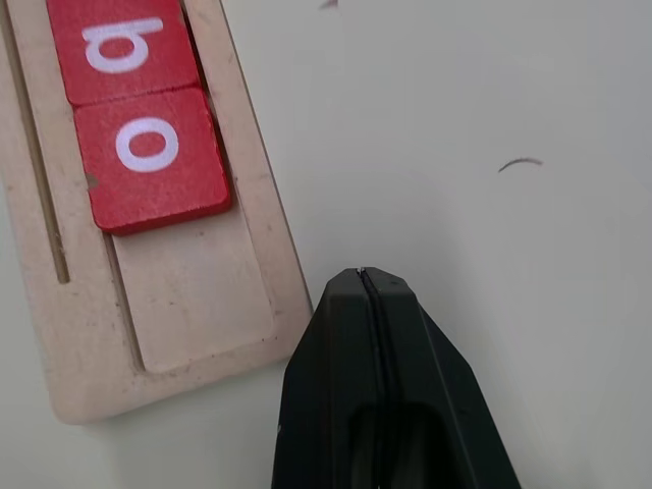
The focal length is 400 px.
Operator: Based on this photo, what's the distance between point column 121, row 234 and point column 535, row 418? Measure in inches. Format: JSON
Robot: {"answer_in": 5.0}
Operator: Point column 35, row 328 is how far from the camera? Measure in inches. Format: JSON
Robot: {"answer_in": 3.9}
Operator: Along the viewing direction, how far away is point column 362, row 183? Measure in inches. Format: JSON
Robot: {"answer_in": 5.0}
